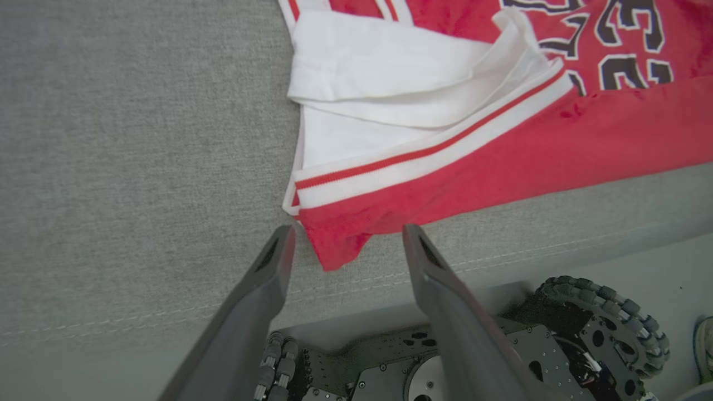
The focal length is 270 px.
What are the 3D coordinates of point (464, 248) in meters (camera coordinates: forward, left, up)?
(0.176, -0.071, -0.023)

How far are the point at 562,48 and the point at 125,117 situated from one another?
0.796 feet

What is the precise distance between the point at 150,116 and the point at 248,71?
0.160 feet

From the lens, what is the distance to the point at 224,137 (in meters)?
0.129

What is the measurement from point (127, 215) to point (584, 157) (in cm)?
25.9

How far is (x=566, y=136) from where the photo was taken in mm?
166

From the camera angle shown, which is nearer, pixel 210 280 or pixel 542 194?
pixel 210 280

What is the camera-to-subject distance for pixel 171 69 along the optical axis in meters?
0.121

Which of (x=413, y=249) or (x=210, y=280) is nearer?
(x=413, y=249)

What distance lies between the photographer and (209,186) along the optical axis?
0.129 metres

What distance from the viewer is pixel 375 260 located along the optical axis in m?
0.162

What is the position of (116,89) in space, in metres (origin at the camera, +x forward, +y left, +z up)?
(0.116, 0.106, 0.055)

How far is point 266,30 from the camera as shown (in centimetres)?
13.2

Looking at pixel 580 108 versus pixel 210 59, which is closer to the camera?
pixel 210 59

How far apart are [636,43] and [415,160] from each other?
18.8cm

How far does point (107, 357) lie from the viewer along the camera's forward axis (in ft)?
0.457

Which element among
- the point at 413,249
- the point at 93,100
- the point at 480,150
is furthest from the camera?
the point at 480,150

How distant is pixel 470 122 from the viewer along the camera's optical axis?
0.489ft

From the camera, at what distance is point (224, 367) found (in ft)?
0.202

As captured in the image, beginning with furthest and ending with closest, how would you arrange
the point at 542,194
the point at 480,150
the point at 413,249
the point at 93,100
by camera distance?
the point at 542,194, the point at 480,150, the point at 93,100, the point at 413,249

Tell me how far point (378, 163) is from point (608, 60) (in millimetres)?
177

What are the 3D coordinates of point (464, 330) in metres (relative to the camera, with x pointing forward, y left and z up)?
(0.063, -0.025, -0.027)
